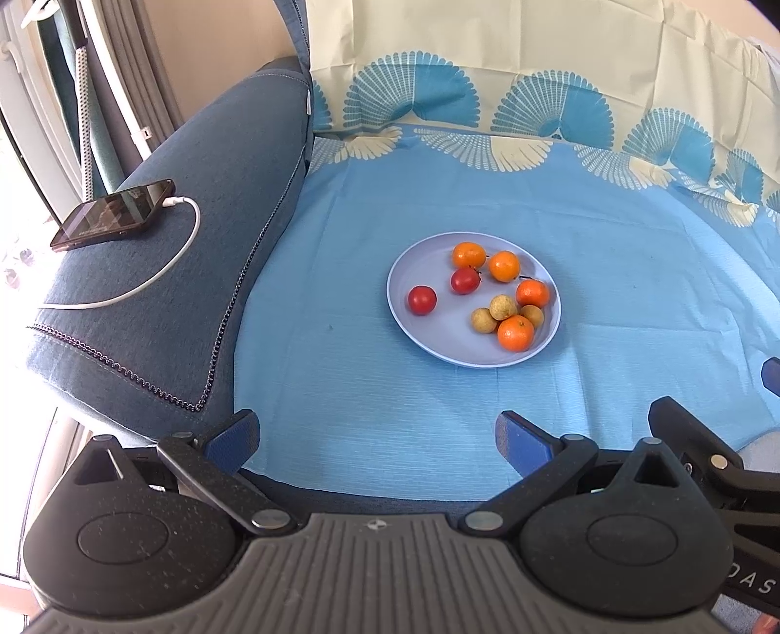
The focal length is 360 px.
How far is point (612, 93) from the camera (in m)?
0.497
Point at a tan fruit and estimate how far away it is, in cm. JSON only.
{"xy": [483, 322], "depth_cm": 36.4}
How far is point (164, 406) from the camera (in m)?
0.256
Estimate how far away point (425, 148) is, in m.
0.599
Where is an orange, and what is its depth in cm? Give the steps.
Location: (516, 331)
Opposite edges: (515, 315), (515, 352)
Size in pixels = 352 − 315 = 37 px
Actual size ≈ 3.7 cm
Depth = focal length × actual size / size in pixels = 360 × 3.7 / 37 = 36.0 cm
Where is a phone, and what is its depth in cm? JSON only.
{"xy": [120, 214], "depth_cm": 27.6}
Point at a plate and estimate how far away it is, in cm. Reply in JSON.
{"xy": [445, 333], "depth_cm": 37.6}
